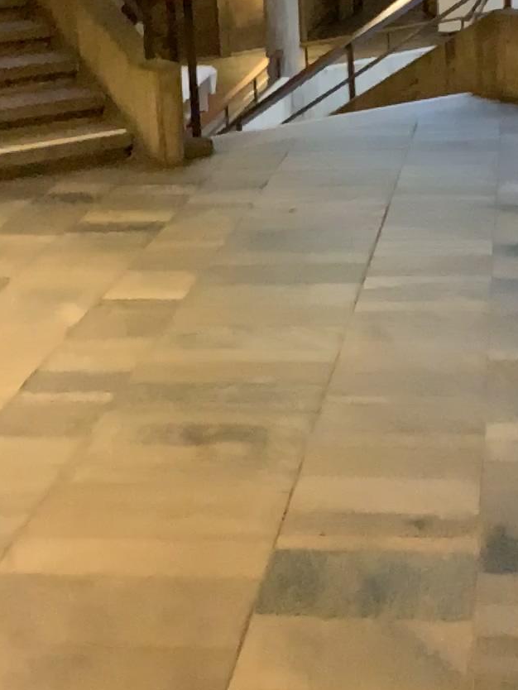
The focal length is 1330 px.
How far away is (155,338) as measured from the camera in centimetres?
425

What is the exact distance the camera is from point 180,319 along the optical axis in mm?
4398

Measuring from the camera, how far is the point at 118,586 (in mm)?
2933

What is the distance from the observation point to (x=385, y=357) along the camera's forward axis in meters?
4.00

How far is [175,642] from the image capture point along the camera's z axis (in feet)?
8.98

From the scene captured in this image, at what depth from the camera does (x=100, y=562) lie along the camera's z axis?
3032mm

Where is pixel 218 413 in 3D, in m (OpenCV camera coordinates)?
(-0.11, 0.18, 3.72)

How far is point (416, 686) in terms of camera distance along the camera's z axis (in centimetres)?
255

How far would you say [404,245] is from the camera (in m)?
4.96

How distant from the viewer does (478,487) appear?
10.6 ft
